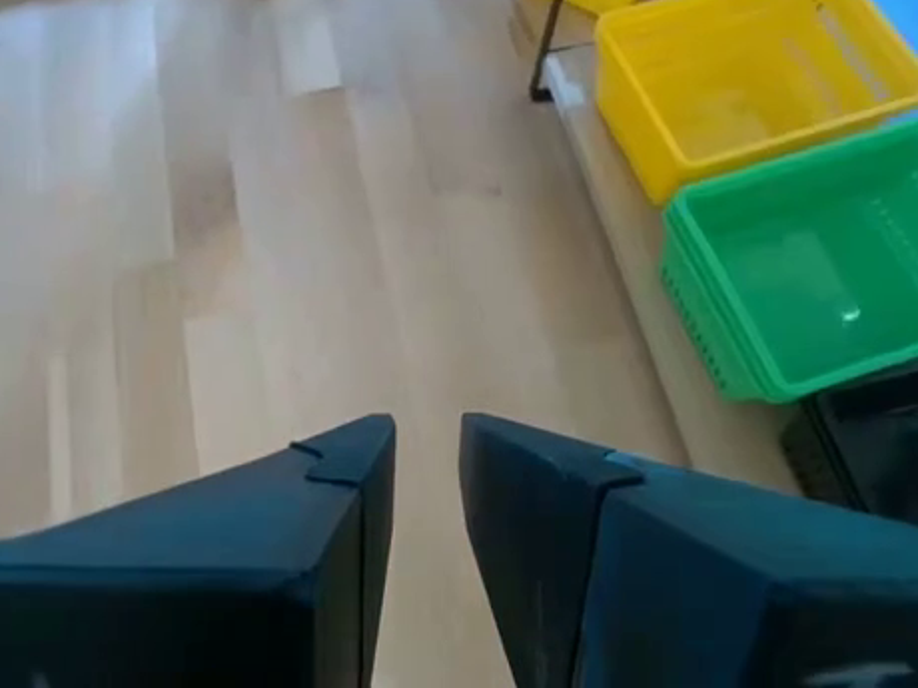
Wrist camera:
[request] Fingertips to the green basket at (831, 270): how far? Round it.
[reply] about 39 centimetres
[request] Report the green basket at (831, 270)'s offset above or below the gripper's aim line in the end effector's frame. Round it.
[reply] down 4 centimetres
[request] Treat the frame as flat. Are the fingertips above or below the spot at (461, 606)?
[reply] above
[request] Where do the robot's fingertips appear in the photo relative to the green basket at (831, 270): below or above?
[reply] below
